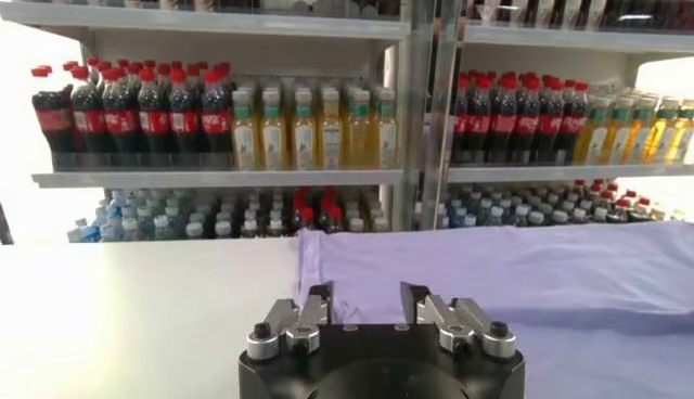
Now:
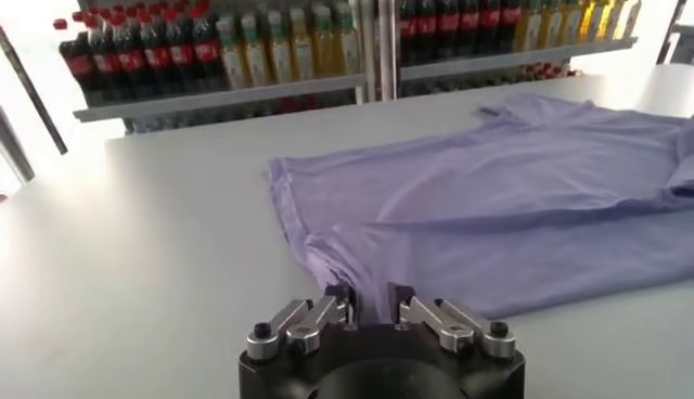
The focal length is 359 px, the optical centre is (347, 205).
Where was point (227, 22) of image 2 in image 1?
[246, 92]
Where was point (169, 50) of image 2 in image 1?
[170, 116]
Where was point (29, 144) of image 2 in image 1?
out of view
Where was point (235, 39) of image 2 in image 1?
[252, 113]
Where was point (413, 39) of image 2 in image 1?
[462, 138]
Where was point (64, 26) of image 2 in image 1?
[45, 74]
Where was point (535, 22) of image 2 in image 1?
[599, 135]
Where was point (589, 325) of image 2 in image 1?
out of view
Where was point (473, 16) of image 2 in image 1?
[532, 121]
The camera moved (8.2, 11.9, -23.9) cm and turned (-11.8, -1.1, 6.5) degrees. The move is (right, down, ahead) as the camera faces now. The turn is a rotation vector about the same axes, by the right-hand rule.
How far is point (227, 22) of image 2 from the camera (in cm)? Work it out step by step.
Match in image 1: (246, 92)
Lens distortion: small
Corrected for the turn = (246, 92) rotated by (11.8, 1.1, -6.5) degrees = (227, 18)
Parallax in y = 18 - 22 = -4 px, too small to triangulate
Depth ≈ 104.0 cm
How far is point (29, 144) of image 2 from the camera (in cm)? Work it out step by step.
Match in image 1: out of view, so can't triangulate
Depth ≈ 169.4 cm
